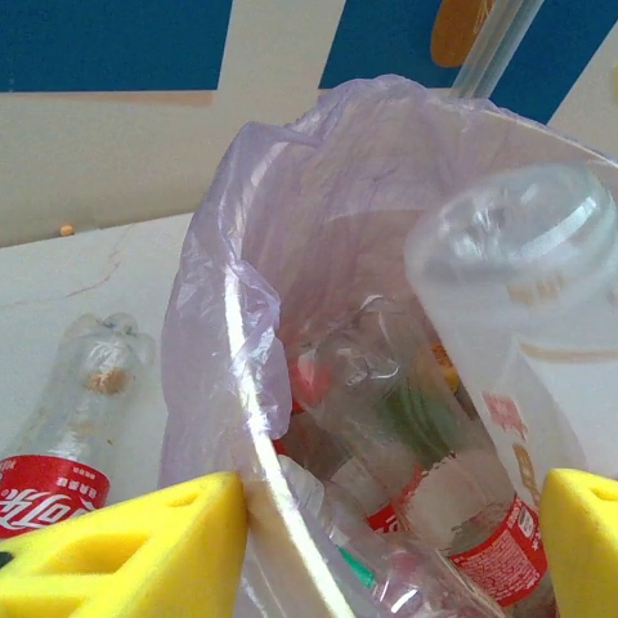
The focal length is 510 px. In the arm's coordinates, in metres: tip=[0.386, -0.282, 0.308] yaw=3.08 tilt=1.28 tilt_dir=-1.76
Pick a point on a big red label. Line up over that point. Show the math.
Big red label: pixel (31, 492)
Where the gripper would land: below the picture
Error right in the picture ≈ -0.116 m
Error up in the picture ≈ 0.081 m
Picture right, in the arm's axes = (cos(yaw), sin(yaw)) = (cos(3.08), sin(3.08)) = (-0.998, 0.062)
Picture up, in the arm's axes = (-sin(yaw), cos(yaw)) = (-0.062, -0.998)
Move = error right × picture right + error up × picture up = -0.116 × (-0.998, 0.062) + 0.081 × (-0.062, -0.998) = (0.111, -0.088) m
Target = tip + move = (0.386, -0.282) + (0.111, -0.088) = (0.497, -0.370) m
Distance to move = √(0.111² + (-0.088)²) = 0.142 m
Already lined up (within 0.02 m)? 0.142 ≥ 0.02, so no
